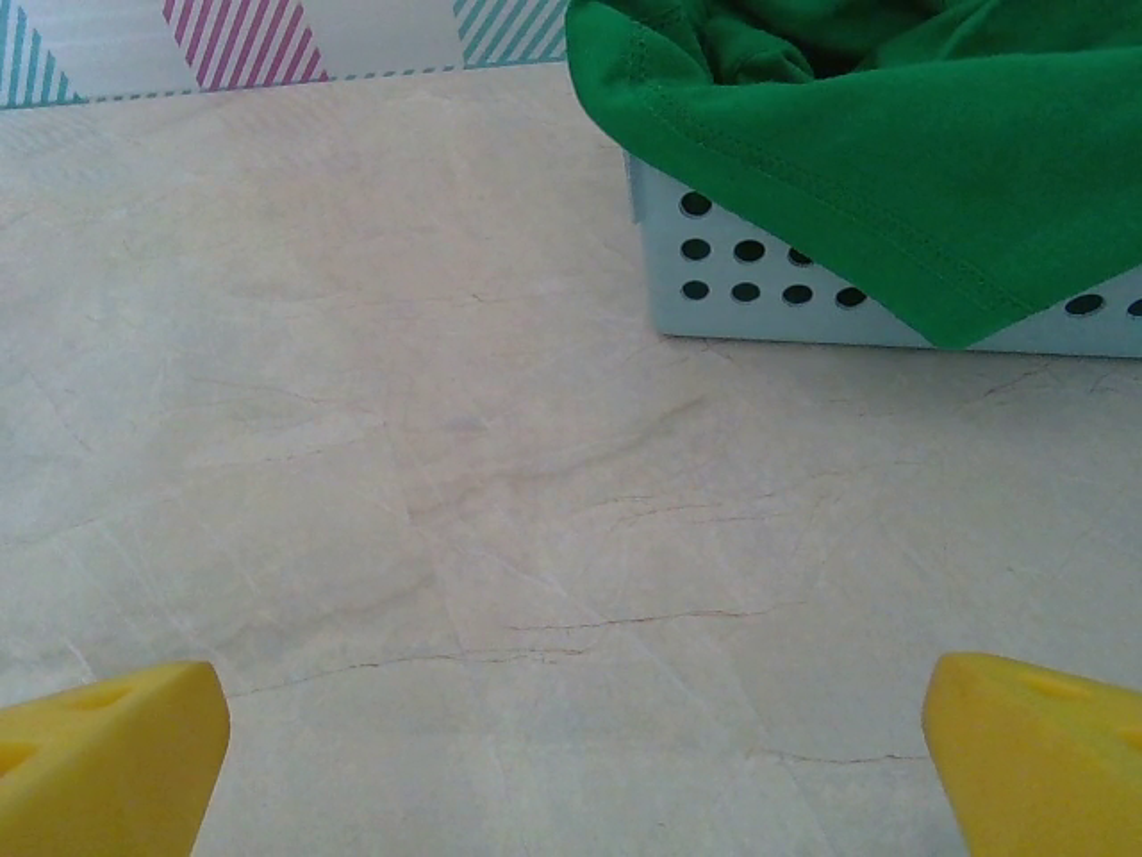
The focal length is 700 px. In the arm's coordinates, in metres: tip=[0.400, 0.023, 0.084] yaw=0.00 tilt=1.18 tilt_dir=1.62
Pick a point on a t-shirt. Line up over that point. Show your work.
T-shirt: pixel (893, 145)
Going straight down, the gripper lands at: (609, 820)
Offset right in the picture ≈ 0.072 m
Offset up in the picture ≈ 0.111 m
Picture right, in the arm's axes = (cos(yaw), sin(yaw)) = (cos(0.00), sin(0.00)) = (1.000, 0.000)
Picture up, in the arm's axes = (-sin(yaw), cos(yaw)) = (0.000, 1.000)
Move = offset right × picture right + offset up × picture up = 0.072 × (1.000, 0.000) + 0.111 × (0.000, 1.000) = (0.072, 0.111) m
Target = tip + move = (0.400, 0.023) + (0.072, 0.111) = (0.472, 0.134) m
Distance to move = √(0.072² + 0.111²) = 0.132 m
Already lined up (within 0.02 m)? 0.132 ≥ 0.02, so no
